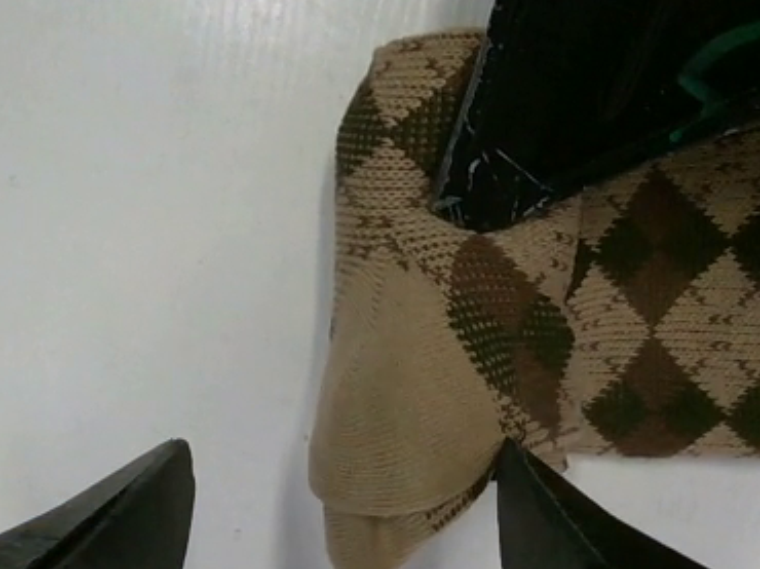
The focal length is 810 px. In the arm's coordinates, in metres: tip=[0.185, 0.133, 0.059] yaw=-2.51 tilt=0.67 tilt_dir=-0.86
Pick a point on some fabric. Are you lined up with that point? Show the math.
Fabric: at (752, 294)
Where the gripper would land if it went straight down: (347, 445)
Error right in the image ≈ 0.087 m
Error up in the image ≈ 0.027 m
Image right, in the arm's axes = (cos(yaw), sin(yaw)) = (cos(-2.51), sin(-2.51)) = (-0.807, -0.590)
Image up, in the arm's axes = (-sin(yaw), cos(yaw)) = (0.590, -0.807)
Move = error right × image right + error up × image up = 0.087 × (-0.807, -0.590) + 0.027 × (0.590, -0.807) = (-0.054, -0.073) m
Target = tip + move = (0.185, 0.133) + (-0.054, -0.073) = (0.131, 0.060) m
Length of the move = √((-0.054)² + (-0.073)²) = 0.091 m
Lined up (within 0.02 m)? 0.091 ≥ 0.02, so no
